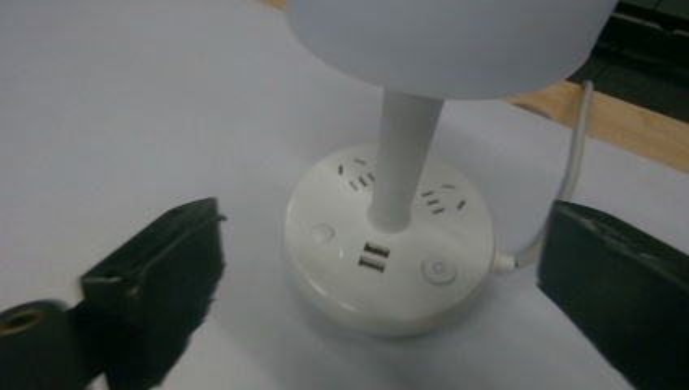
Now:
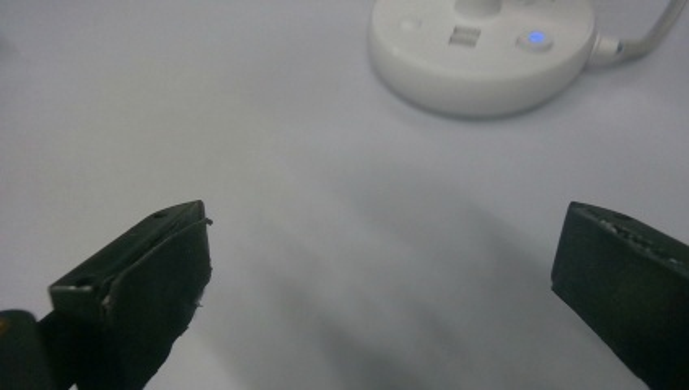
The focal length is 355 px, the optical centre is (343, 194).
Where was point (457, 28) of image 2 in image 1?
[368, 245]
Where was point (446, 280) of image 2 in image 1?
out of view
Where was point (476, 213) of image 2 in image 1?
out of view
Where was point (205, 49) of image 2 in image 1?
[112, 219]
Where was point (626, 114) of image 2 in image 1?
[524, 325]
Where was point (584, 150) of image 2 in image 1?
[487, 372]
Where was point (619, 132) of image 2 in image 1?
[519, 348]
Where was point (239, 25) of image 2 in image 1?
[153, 185]
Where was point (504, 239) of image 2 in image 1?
out of view
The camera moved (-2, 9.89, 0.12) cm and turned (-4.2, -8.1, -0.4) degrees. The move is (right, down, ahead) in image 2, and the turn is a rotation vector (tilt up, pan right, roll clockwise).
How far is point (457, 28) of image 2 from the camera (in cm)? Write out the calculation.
Match in image 1: (368, 245)
Lens distortion: small
Corrected for the turn = (368, 245) rotated by (4.2, 8.1, 0.4) degrees = (419, 220)
Parallax in y = 220 - 28 = 192 px
Pixels from centre = 220 - 194 = 26 px
Depth = (focal length · move down - pixels from centre · move ahead) / parallax = (355 · 9.89 - 26 · 0.12) / 192 = (3510.95 - 3.12) / 192 = 3507.83 / 192 = 18.3 cm
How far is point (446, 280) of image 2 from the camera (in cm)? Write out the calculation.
Match in image 1: out of view, so can't triangulate
Depth by eye ≈ 14.3 cm
